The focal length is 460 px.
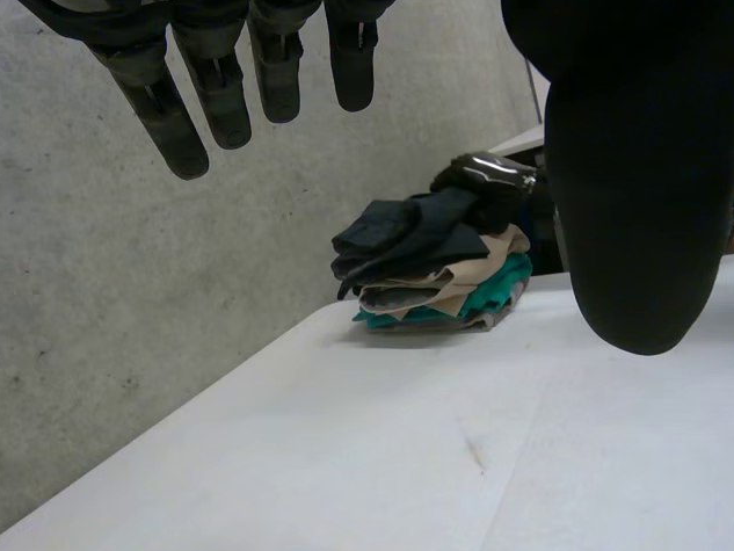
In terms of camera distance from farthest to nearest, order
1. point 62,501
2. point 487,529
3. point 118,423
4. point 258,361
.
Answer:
1. point 258,361
2. point 118,423
3. point 62,501
4. point 487,529

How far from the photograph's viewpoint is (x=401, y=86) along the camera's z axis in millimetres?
1385

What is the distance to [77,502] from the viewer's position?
525 millimetres

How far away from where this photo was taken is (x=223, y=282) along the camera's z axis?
80.3 cm

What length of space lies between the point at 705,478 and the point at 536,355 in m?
0.217

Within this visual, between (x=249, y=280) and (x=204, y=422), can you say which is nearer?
(x=204, y=422)

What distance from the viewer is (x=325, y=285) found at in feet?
3.319

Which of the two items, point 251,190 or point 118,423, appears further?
point 251,190

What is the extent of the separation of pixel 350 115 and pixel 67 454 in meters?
0.928

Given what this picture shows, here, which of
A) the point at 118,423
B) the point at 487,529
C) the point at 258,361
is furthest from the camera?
the point at 258,361

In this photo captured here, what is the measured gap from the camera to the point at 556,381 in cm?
44.4

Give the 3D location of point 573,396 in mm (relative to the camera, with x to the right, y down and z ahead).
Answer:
(189, 110, 413)

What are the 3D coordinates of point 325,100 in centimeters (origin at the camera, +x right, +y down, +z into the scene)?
(-10.0, -41.8, 108.6)

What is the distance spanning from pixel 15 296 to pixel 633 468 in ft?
2.226

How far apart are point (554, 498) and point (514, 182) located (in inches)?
15.89

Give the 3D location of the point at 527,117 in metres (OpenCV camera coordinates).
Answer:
(0.848, -0.838, 2.410)

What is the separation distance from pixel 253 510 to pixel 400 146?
1.124m

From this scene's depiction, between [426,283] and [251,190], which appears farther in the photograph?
[251,190]

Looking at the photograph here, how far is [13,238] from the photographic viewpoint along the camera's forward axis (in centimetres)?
56.6

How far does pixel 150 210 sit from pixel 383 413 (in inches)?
19.26

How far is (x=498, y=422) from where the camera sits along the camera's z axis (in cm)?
41.2

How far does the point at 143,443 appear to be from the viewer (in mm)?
622

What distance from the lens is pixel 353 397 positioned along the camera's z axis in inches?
21.38
